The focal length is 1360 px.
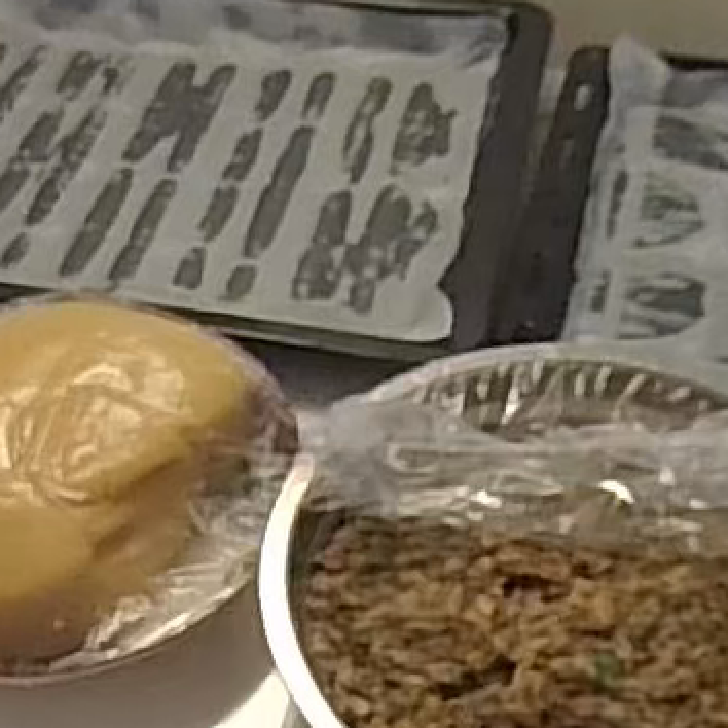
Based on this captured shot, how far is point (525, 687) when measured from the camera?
44.1 cm

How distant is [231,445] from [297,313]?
0.340ft

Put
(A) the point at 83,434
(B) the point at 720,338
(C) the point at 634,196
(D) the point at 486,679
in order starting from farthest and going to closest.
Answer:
(C) the point at 634,196 > (B) the point at 720,338 > (A) the point at 83,434 > (D) the point at 486,679

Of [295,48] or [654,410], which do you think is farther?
[295,48]

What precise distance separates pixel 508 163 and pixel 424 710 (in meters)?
0.333

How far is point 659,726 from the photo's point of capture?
0.435 metres

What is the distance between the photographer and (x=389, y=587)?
0.470 meters

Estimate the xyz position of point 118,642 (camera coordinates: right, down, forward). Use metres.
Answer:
(-0.088, 0.099, 0.476)

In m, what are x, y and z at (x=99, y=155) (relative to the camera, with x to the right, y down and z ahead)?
(-0.144, -0.114, 0.737)

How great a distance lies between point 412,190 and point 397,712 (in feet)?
1.123

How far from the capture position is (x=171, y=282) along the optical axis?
0.663 metres

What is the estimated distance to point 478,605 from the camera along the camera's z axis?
459 mm

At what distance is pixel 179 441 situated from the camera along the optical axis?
0.523 meters

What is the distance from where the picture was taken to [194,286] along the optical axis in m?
0.663

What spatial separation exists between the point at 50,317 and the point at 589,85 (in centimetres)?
34.7

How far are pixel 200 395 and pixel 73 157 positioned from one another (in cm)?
25.1

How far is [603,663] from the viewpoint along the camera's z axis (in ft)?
1.472

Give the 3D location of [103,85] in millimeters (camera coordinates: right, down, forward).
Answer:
(-151, -162, 785)

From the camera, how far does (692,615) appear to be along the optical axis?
0.466 meters

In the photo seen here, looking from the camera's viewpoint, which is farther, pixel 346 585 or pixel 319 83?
pixel 319 83

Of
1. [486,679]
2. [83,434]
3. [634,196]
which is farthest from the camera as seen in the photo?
[634,196]

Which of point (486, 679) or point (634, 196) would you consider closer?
point (486, 679)

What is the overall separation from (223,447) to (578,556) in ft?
0.482
